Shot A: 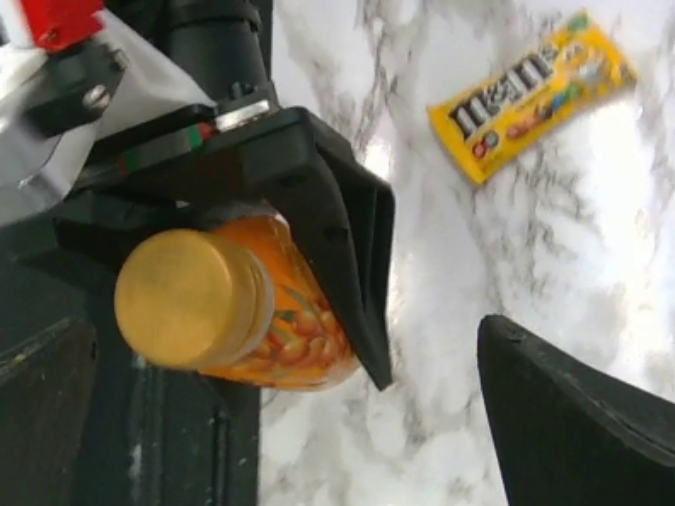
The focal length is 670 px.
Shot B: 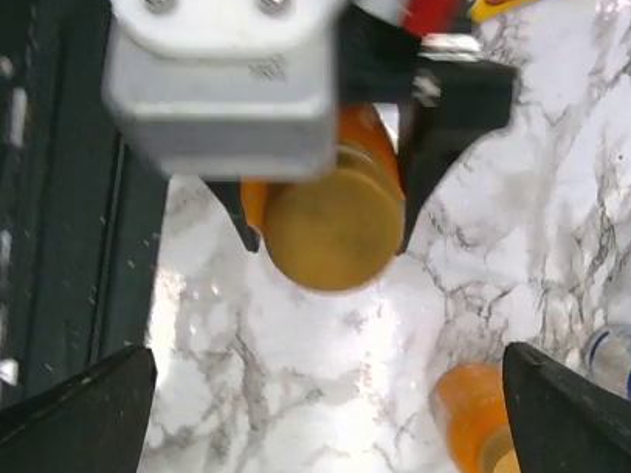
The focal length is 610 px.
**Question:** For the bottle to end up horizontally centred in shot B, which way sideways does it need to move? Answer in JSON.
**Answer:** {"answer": "left"}

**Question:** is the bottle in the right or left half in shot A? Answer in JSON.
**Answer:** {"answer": "left"}

